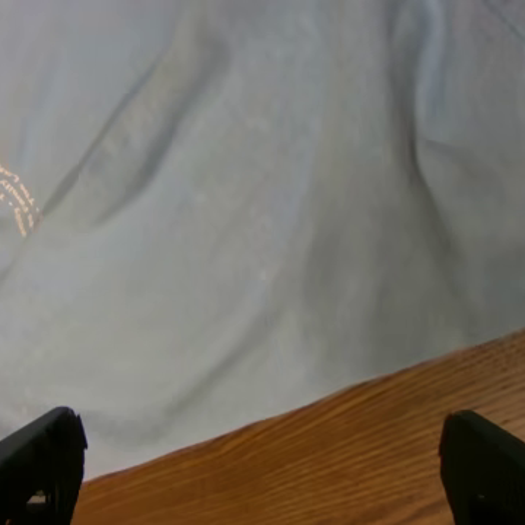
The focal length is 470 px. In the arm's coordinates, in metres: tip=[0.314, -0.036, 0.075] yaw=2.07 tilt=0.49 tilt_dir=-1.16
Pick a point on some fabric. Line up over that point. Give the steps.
Fabric: at (193, 206)
Spot straight below the gripper: (376, 281)
Gap right in the image ≈ -0.077 m
Gap up in the image ≈ 0.015 m
Image right, in the arm's axes = (cos(yaw), sin(yaw)) = (cos(2.07), sin(2.07)) = (-0.479, 0.878)
Image up, in the arm's axes = (-sin(yaw), cos(yaw)) = (-0.878, -0.479)
Move = gap right × image right + gap up × image up = -0.077 × (-0.479, 0.878) + 0.015 × (-0.878, -0.479) = (0.024, -0.075) m
New position = tip + move = (0.314, -0.036) + (0.024, -0.075) = (0.338, -0.111) m
Length of the move = √(0.024² + (-0.075)²) = 0.079 m
Lined up before moving (within 0.02 m)? 0.079 ≥ 0.02, so no
